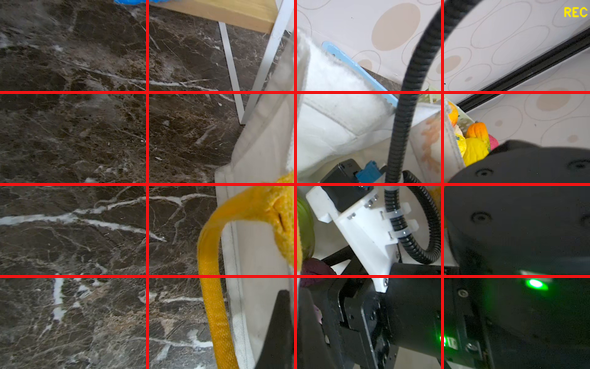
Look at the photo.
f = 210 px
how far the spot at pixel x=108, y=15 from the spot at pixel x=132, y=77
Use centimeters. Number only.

9.5

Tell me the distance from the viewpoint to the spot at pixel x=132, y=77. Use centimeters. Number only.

28.0

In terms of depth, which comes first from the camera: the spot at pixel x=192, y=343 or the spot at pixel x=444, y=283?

spot at pixel x=444, y=283

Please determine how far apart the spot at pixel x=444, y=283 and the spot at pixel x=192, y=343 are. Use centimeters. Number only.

25.4

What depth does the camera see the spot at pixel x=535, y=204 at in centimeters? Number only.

7.8

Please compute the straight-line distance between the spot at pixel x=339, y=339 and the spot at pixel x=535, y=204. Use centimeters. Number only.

13.5

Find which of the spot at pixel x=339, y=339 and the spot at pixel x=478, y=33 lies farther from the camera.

spot at pixel x=478, y=33

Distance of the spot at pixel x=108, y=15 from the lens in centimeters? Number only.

28.8

